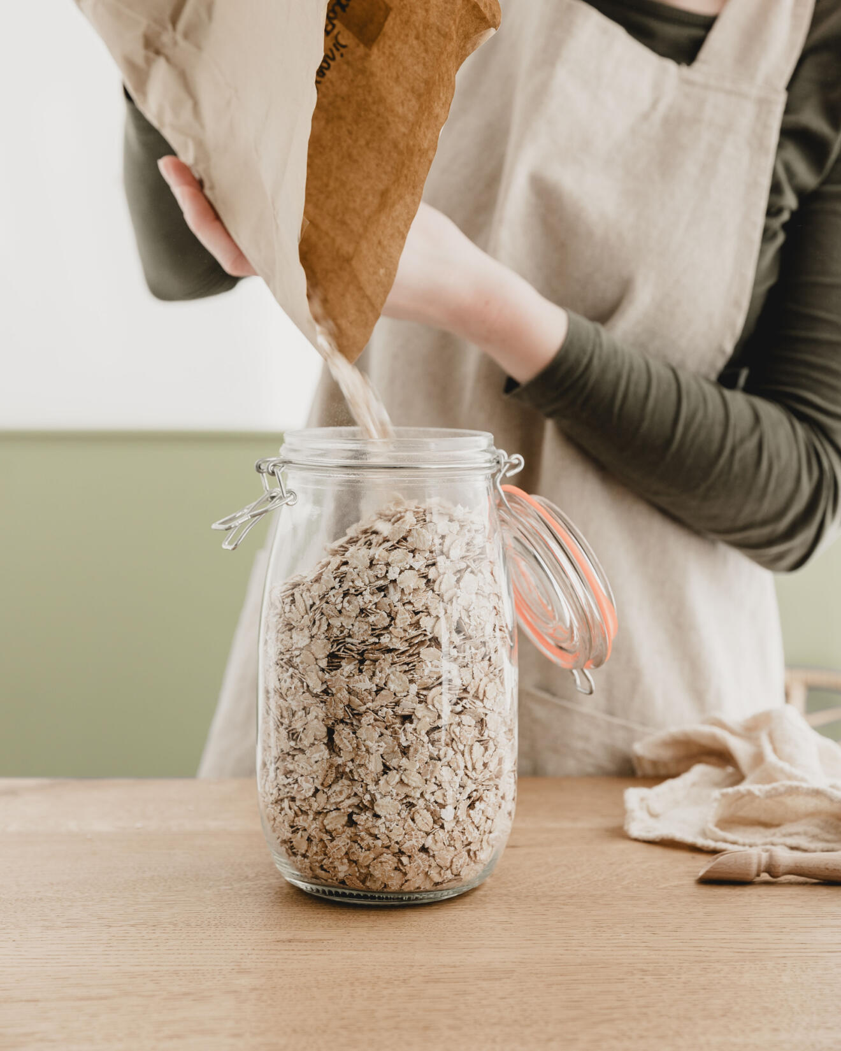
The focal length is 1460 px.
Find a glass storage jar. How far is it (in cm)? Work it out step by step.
Location: (404, 655)
Opposite edges: (374, 903), (433, 432)
Span in the image = √((433 − 374)² + (903 − 432)²) = 475 px
Actual span ≈ 20.4 cm
Depth = focal length × actual span ÷ span in the image = 1460 × 20.4 ÷ 475 = 62.7 cm
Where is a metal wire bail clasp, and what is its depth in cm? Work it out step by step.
Location: (258, 504)
Opposite edges: (223, 546), (284, 465)
Span in the image = √((284 − 223)² + (546 − 465)²) = 101 px
Actual span ≈ 4.6 cm
Depth = focal length × actual span ÷ span in the image = 1460 × 4.6 ÷ 101 = 66.5 cm
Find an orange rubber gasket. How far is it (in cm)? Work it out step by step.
Location: (587, 574)
Opposite edges: (515, 486), (591, 666)
Span in the image = √((591 − 515)² + (666 − 486)²) = 195 px
Actual span ≈ 8.9 cm
Depth = focal length × actual span ÷ span in the image = 1460 × 8.9 ÷ 195 = 66.6 cm
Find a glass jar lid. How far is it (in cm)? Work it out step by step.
Location: (557, 585)
Opposite edges: (515, 486), (591, 690)
Span in the image = √((591 − 515)² + (690 − 486)²) = 218 px
Actual span ≈ 10.0 cm
Depth = focal length × actual span ÷ span in the image = 1460 × 10.0 ÷ 218 = 67.0 cm
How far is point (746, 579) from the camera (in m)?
0.987
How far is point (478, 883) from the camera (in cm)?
65.0
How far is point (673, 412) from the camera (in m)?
0.864
